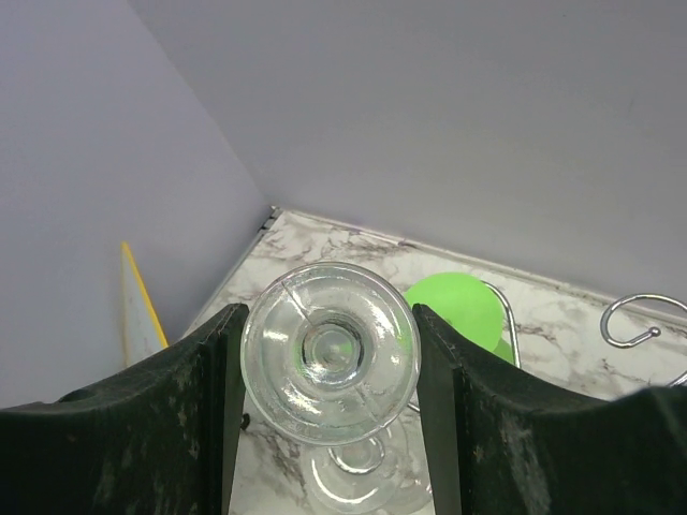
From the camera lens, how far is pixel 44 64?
0.554 m

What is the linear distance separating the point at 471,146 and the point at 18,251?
631 mm

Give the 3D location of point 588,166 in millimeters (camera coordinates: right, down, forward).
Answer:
(256, -99, 442)

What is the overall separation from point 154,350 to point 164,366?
48.8 centimetres

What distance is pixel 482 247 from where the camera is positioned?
676 mm

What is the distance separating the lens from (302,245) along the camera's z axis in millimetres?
847

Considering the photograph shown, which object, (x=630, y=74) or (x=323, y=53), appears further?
(x=323, y=53)

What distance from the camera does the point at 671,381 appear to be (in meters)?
0.513

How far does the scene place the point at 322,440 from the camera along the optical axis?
119 mm

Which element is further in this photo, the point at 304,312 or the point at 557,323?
the point at 557,323

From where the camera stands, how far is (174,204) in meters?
0.770

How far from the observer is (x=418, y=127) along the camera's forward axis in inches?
20.71

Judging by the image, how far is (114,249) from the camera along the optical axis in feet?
2.290

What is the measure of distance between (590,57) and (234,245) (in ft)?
2.407

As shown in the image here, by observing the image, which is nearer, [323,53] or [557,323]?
[323,53]

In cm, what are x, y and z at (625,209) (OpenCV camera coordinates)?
(31.0, -5.7, 46.4)

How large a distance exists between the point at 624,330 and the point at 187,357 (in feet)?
2.063
